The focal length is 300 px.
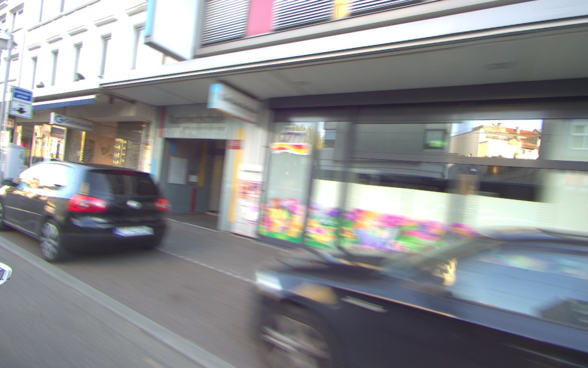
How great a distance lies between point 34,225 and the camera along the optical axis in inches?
252

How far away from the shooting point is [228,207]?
8.02m

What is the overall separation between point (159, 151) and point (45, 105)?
486 centimetres

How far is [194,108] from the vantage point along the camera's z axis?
8.93 meters

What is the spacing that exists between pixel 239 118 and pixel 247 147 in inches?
37.0

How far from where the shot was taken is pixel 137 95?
28.7 feet

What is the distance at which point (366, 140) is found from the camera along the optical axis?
27.5 ft

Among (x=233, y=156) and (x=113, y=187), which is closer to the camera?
(x=113, y=187)

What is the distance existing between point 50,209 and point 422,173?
15133 millimetres

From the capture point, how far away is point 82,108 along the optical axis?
11.2 metres

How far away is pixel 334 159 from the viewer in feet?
25.2

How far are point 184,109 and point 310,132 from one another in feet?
14.6

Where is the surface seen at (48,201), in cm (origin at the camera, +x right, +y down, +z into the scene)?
(-360, 14, 440)

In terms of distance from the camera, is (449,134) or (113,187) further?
(449,134)

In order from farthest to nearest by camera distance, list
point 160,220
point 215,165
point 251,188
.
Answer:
point 215,165 → point 251,188 → point 160,220

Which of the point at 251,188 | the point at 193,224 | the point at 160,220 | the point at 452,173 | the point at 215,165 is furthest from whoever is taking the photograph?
the point at 215,165

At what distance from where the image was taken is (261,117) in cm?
759

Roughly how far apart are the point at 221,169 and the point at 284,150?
5.67 meters

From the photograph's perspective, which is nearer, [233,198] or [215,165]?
[233,198]

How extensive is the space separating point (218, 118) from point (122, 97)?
3352 millimetres

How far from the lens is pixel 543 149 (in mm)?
6818

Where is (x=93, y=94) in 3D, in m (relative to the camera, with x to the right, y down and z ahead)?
(-6.01, -2.80, 9.01)

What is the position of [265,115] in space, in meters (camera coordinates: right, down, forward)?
(-0.76, -1.85, 7.57)
